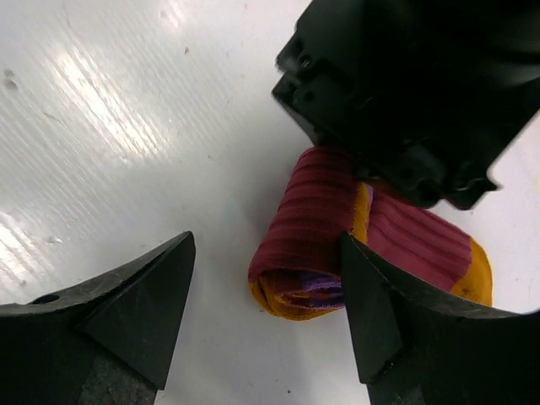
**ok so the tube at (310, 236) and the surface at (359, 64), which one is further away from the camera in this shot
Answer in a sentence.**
The tube at (310, 236) is more distant.

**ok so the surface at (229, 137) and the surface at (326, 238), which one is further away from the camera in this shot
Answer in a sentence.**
The surface at (229, 137) is more distant.

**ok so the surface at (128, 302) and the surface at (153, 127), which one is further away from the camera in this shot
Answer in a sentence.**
The surface at (153, 127) is more distant.

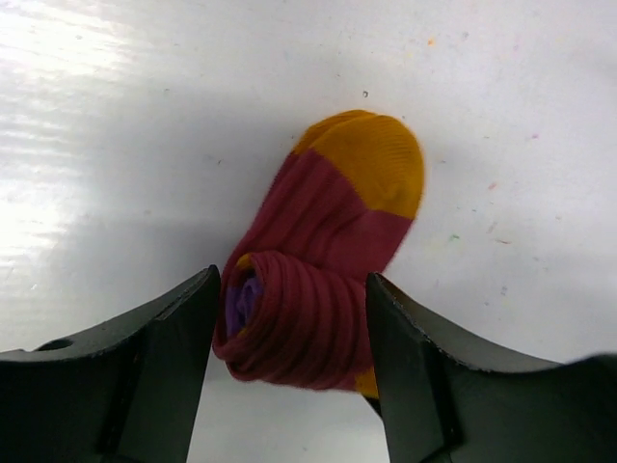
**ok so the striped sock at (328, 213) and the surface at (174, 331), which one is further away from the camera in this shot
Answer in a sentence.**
The striped sock at (328, 213) is more distant.

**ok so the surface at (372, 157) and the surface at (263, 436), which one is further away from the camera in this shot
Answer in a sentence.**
The surface at (263, 436) is more distant.

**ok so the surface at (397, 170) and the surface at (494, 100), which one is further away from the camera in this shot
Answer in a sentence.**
The surface at (494, 100) is more distant.

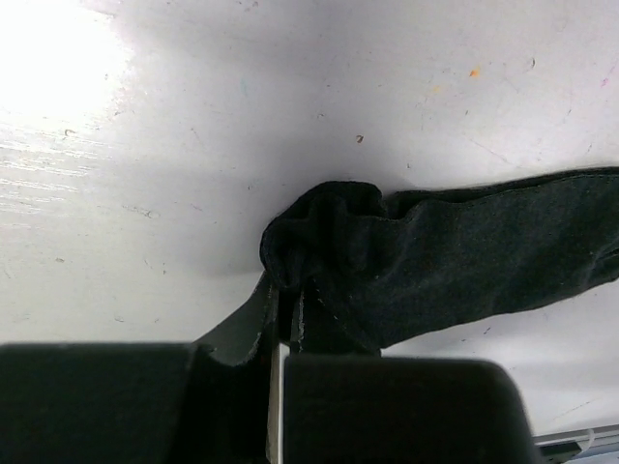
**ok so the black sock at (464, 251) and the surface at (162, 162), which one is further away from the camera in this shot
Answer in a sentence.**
The black sock at (464, 251) is more distant.

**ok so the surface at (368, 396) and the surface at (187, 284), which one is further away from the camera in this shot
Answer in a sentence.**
The surface at (187, 284) is more distant.

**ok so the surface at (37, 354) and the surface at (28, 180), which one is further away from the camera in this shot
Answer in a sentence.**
The surface at (28, 180) is more distant.

